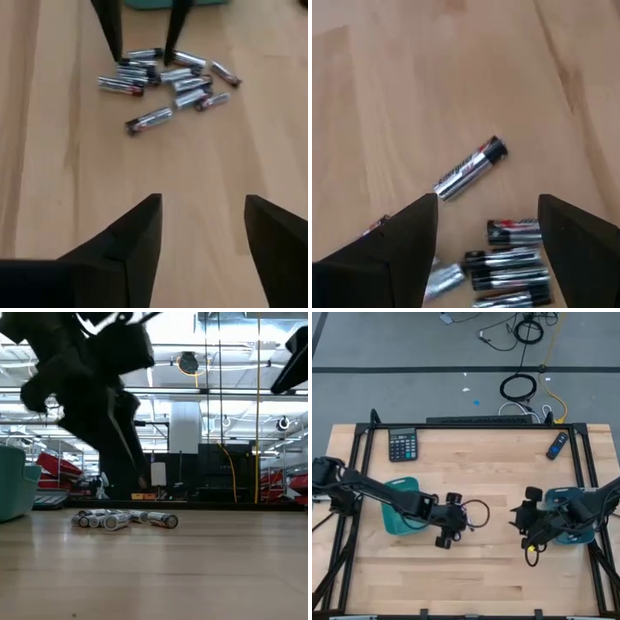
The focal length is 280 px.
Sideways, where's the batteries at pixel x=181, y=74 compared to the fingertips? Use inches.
0.4 inches to the left
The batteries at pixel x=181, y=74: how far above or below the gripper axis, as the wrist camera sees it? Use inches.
1.2 inches up
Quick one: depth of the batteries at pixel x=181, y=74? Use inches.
12.5 inches
